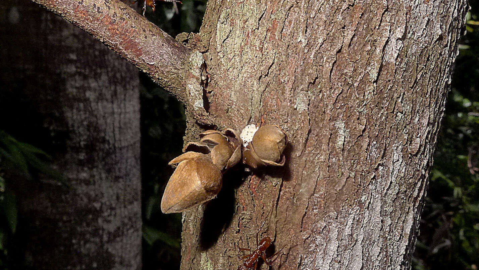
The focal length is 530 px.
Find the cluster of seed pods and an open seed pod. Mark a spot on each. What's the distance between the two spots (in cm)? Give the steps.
Cluster of seed pods: pixel (219, 160), depth ≈ 23.0 cm
Open seed pod: pixel (191, 182), depth ≈ 22.6 cm
Offset in the image plane ≈ 1.5 cm
Depth offset = 23.0 - 22.6 = 0.4 cm
Distance = sqrt(offset in the image plane^2 + depth offset^2) = sqrt(1.5^2 + 0.4^2) = 1.6 cm
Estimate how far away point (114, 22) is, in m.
0.236
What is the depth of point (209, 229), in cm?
25.7
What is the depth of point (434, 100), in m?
0.238
